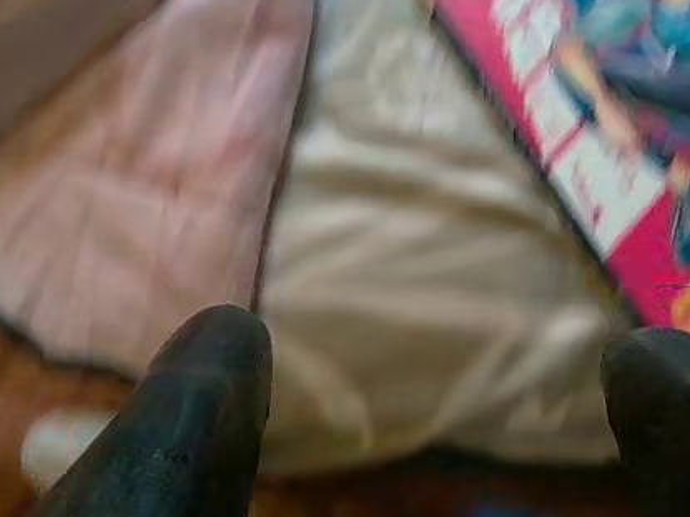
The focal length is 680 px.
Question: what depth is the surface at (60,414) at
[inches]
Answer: 10.7

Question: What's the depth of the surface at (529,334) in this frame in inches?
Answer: 10.6

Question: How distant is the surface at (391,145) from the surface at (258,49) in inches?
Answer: 2.7

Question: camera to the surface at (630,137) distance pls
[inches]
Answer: 10.6

